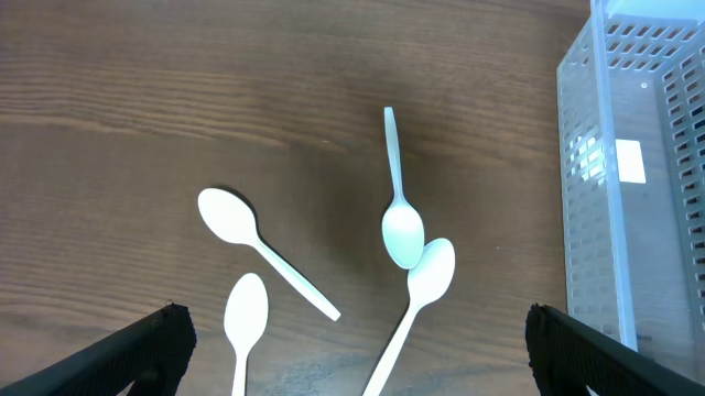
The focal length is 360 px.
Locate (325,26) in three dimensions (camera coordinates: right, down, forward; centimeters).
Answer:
(-3.4, -19.6, 40.7)

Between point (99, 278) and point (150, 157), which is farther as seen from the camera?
point (150, 157)

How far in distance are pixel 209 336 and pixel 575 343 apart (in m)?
0.30

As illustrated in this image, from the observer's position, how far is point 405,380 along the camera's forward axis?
293mm

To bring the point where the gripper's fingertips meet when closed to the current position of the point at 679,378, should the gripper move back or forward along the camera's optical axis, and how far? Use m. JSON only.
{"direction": "back", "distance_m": 0.037}

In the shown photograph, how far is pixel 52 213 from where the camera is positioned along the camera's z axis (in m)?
0.34

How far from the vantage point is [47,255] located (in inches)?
12.96

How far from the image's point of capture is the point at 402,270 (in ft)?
1.05

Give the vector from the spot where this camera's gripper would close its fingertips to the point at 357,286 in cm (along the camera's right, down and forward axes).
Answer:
(0.3, 4.4, 22.1)

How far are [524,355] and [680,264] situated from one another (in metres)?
0.17

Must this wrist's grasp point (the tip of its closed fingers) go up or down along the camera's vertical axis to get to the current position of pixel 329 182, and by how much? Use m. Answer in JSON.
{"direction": "up", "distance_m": 0.050}

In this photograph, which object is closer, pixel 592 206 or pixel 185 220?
pixel 592 206

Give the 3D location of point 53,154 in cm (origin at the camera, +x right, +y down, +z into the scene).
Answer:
(-30.9, -4.5, 36.2)

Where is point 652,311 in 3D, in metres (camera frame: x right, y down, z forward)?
(0.255, 0.097, 0.304)

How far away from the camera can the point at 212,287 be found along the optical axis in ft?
1.04

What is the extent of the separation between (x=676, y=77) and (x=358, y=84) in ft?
1.03

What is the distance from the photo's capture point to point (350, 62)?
39.1cm

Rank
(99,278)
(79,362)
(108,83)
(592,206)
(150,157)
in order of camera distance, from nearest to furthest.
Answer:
(79,362) < (592,206) < (99,278) < (150,157) < (108,83)

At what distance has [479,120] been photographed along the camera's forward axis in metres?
0.37

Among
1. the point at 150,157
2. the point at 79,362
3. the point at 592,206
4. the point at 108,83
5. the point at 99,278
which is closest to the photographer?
the point at 79,362

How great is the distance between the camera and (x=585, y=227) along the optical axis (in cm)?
28.9

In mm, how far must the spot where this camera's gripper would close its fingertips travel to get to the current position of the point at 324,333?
226

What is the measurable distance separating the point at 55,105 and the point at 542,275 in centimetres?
52.1

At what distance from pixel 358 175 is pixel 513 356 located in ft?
0.68

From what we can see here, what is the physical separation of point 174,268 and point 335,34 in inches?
11.73

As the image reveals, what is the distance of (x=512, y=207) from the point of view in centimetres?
33.7
